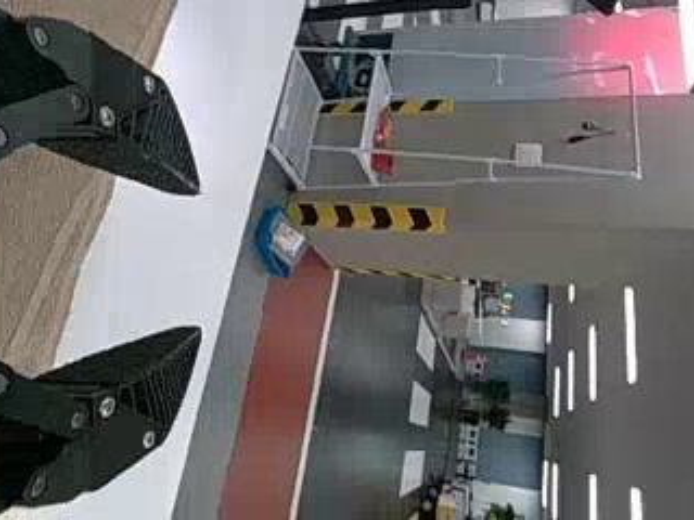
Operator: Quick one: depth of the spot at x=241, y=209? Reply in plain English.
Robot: It's about 0.52 metres away.
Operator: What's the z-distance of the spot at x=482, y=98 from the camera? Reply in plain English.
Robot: Its depth is about 2.33 metres.
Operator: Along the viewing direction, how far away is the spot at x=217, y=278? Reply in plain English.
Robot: Roughly 0.48 metres from the viewpoint.
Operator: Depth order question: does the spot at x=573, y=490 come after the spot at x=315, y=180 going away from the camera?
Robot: Yes
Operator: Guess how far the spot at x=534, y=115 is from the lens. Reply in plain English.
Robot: That's 2.21 metres.
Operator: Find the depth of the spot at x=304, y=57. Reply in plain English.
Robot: I'd estimate 2.45 metres.
